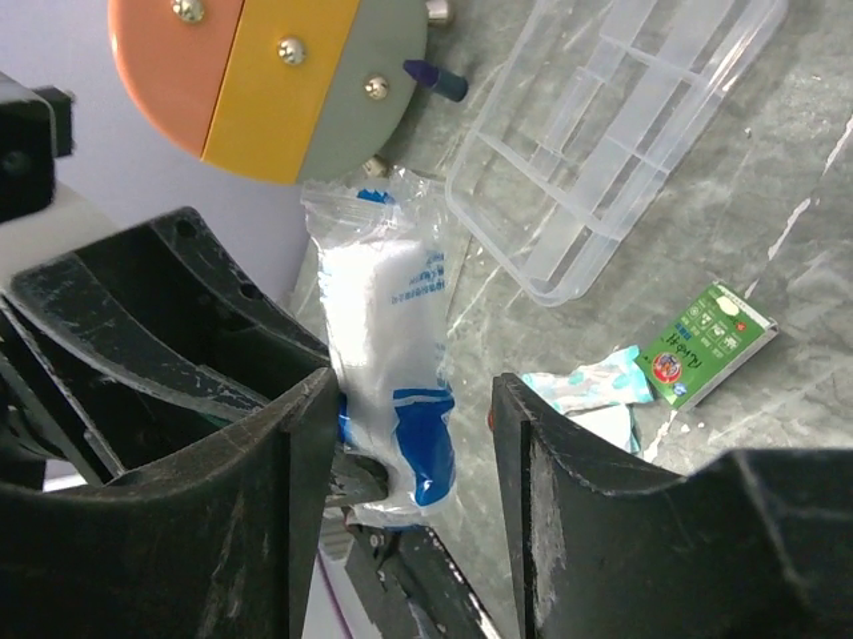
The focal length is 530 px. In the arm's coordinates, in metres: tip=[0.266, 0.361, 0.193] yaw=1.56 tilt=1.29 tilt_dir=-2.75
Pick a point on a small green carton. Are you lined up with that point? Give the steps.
Small green carton: pixel (721, 332)
Going straight down, the gripper lands at: (425, 374)
Offset right in the picture ≈ 0.011 m
Offset up in the picture ≈ 0.028 m
Picture right, in the arm's axes = (cos(yaw), sin(yaw)) = (cos(1.56), sin(1.56)) = (0.011, 1.000)
Picture up, in the arm's axes = (-sin(yaw), cos(yaw)) = (-1.000, 0.011)
Move = offset right × picture right + offset up × picture up = 0.011 × (0.011, 1.000) + 0.028 × (-1.000, 0.011) = (-0.028, 0.011) m
Goal = tip + move = (0.266, 0.361) + (-0.028, 0.011) = (0.238, 0.372) m
Length of the move = √((-0.028)² + 0.011²) = 0.030 m
Lined up (within 0.02 m)? 0.030 ≥ 0.02, so no
